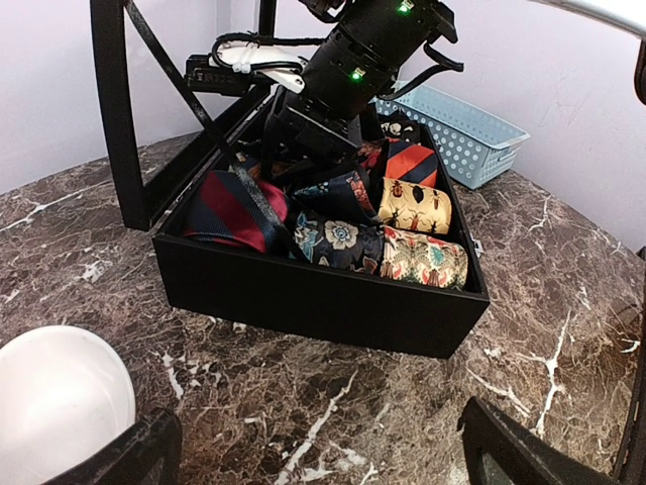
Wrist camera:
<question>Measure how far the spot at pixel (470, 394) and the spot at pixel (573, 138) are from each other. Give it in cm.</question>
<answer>59.6 cm</answer>
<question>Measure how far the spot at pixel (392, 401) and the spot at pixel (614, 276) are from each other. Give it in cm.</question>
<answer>43.1 cm</answer>
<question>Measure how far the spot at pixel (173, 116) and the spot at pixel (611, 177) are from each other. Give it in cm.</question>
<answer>82.4 cm</answer>
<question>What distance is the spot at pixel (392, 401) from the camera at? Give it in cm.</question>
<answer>23.3 cm</answer>
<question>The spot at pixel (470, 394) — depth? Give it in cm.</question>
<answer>24.1 cm</answer>
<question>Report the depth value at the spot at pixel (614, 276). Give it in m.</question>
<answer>0.386 m</answer>
